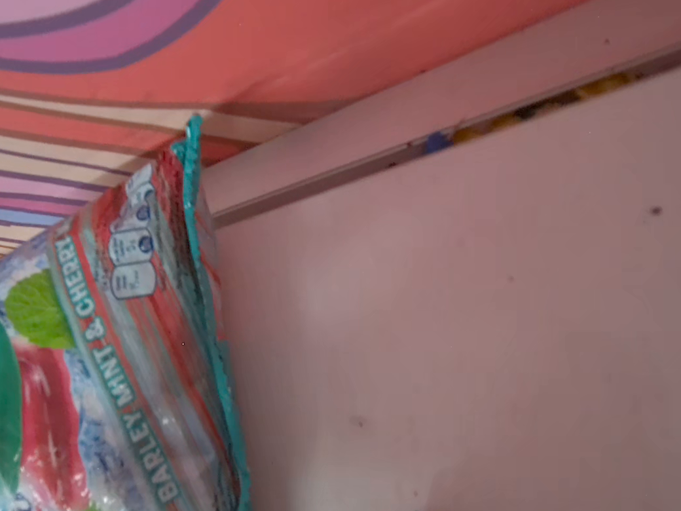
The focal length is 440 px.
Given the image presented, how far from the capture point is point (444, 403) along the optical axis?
0.349 feet

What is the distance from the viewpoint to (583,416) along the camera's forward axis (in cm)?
9.8

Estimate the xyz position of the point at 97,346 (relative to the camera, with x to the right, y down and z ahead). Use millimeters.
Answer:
(-63, 22, 101)

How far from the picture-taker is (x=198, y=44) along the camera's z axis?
13.0 cm

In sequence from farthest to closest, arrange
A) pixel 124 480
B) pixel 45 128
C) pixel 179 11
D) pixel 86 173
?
pixel 86 173 → pixel 45 128 → pixel 179 11 → pixel 124 480

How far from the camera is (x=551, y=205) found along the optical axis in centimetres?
11.2

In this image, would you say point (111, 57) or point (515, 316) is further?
point (111, 57)

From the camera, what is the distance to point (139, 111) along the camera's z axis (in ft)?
0.479

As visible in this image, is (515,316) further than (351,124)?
No

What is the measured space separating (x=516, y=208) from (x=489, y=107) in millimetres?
32

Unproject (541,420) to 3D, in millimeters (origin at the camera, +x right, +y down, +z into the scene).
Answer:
(38, 32, 100)

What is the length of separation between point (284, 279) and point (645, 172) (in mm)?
80

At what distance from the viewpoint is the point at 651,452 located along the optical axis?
0.094 metres

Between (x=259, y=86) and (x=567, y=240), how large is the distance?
0.095m

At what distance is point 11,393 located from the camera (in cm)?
10.0

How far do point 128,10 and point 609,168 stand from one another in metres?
0.119

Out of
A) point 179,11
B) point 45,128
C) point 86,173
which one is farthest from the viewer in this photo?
point 86,173

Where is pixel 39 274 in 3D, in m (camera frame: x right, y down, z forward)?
(-0.083, 0.004, 0.106)

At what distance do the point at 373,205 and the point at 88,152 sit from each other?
0.114 metres

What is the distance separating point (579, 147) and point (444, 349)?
49mm

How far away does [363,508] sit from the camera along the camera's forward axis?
0.105m

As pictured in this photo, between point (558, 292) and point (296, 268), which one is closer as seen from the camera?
point (558, 292)

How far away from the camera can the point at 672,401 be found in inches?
3.75
